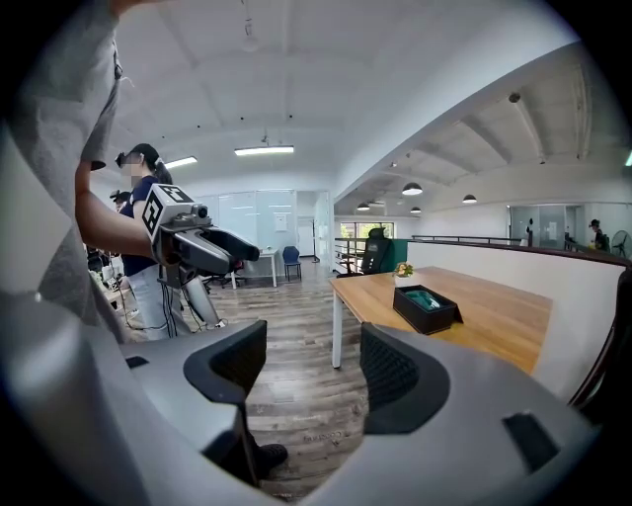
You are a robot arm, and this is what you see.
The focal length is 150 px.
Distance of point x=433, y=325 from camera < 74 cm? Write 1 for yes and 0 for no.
1

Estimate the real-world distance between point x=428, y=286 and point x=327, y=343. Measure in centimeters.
116.6 cm.

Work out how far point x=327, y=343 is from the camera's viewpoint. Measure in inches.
56.0 in.

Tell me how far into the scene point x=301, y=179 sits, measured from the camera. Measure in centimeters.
409.3 cm.

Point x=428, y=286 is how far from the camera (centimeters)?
75.2 cm.

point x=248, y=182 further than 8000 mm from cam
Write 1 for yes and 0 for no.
0

